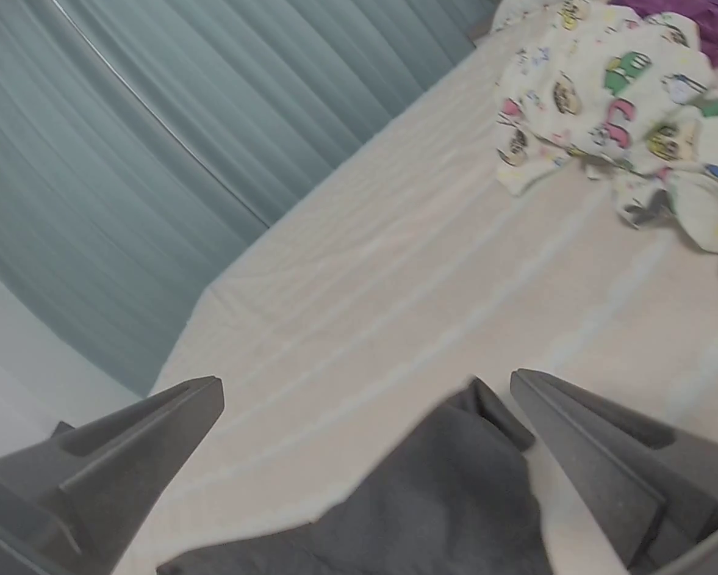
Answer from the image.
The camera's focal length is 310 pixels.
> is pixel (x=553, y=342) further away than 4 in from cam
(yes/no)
Yes
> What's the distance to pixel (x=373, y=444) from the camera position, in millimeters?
Approximately 250 mm
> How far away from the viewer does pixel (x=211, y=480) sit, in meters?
Approximately 0.355 m
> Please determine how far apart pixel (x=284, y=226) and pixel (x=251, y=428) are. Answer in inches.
Approximately 29.8 in
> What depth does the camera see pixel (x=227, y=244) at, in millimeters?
Approximately 1512 mm
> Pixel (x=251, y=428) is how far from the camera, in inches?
Approximately 14.8 in
